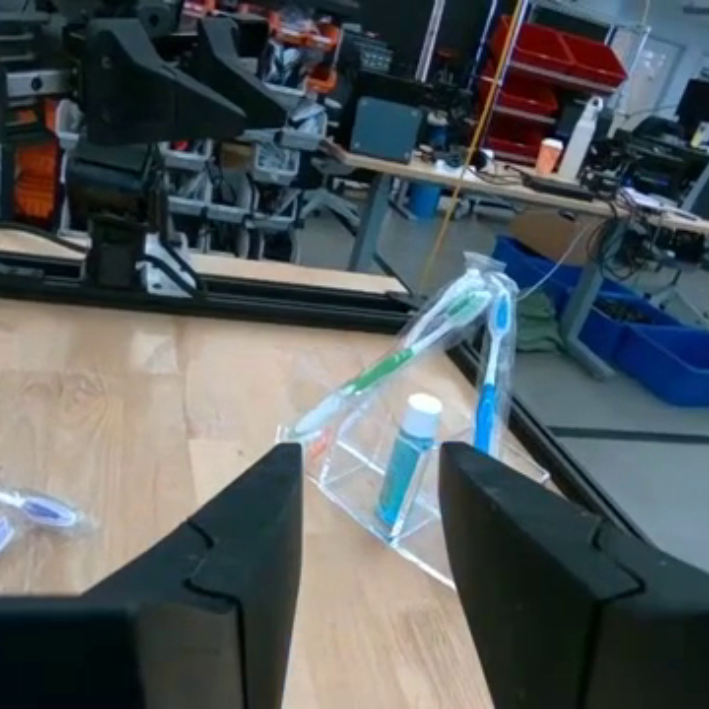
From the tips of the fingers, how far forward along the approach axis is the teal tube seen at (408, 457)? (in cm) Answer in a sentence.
Projected onto the approach axis, the distance from the fingertips to the teal tube seen at (408, 457) comes to 26.0cm.
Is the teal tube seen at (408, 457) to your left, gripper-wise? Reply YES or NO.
NO.
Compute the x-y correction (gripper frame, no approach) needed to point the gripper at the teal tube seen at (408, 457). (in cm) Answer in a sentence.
Aligning the claw with the teal tube seen at (408, 457) in the gripper's own frame takes 5.3cm right and 14.6cm down.
